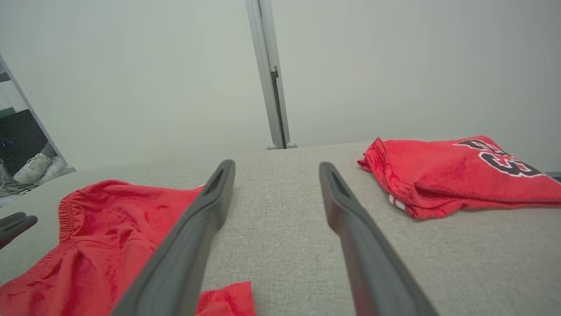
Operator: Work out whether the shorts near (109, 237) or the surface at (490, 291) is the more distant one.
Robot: The shorts near (109, 237) is more distant.
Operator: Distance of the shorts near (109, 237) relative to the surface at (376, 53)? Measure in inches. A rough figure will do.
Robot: Approximately 28 in.
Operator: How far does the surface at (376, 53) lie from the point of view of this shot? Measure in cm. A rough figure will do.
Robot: Roughly 59 cm from the viewpoint.
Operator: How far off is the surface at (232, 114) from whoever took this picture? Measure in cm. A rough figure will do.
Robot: It's 74 cm away.
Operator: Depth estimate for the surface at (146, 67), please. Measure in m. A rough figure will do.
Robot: Roughly 0.70 m.
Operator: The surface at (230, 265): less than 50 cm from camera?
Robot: Yes.
